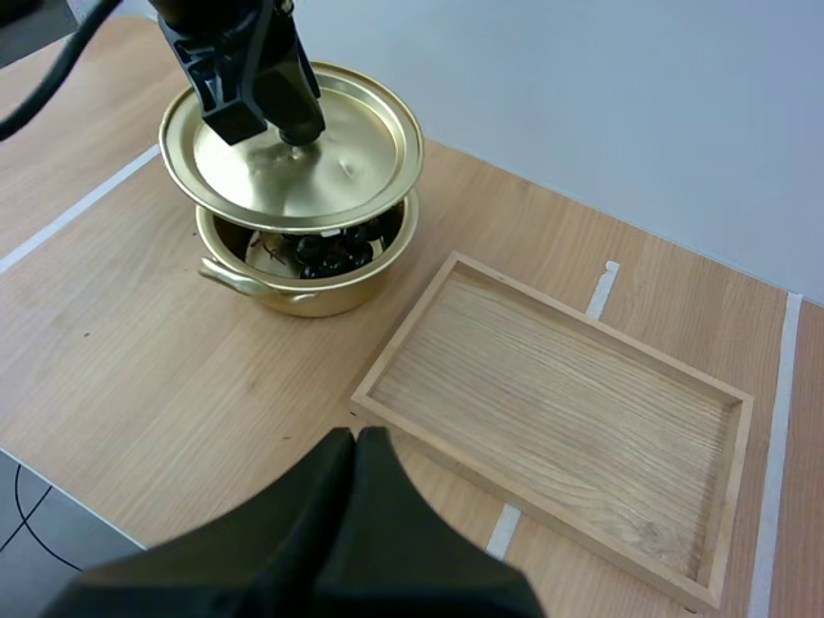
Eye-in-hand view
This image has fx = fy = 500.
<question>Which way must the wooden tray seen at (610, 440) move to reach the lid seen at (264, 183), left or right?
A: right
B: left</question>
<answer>B</answer>
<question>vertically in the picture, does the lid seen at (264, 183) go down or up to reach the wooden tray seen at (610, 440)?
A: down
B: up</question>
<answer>A</answer>
